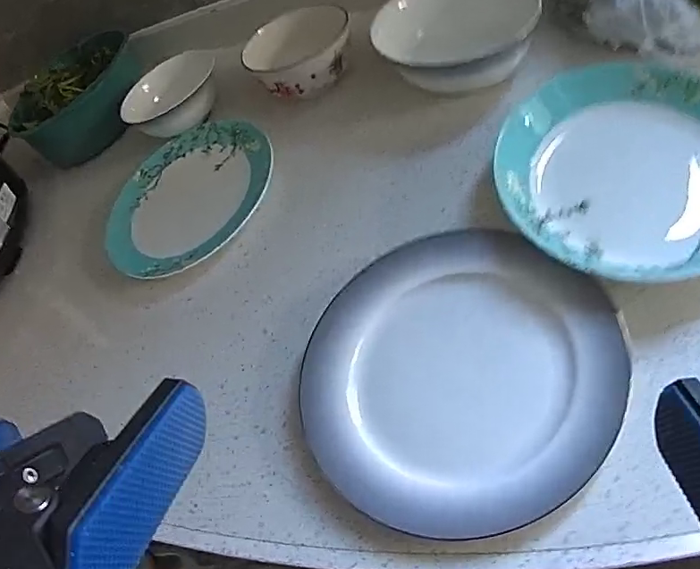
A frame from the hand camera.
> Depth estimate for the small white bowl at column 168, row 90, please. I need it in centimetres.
Depth: 61.3 centimetres.
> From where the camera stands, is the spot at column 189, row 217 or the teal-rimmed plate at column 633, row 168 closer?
The teal-rimmed plate at column 633, row 168.
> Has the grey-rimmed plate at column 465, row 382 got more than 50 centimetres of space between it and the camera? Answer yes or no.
No.
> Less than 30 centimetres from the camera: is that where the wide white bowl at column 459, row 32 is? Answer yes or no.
No.
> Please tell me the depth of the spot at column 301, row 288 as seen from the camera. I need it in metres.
Looks like 0.414 metres.
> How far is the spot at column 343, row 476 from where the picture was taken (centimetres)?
About 32.2 centimetres.
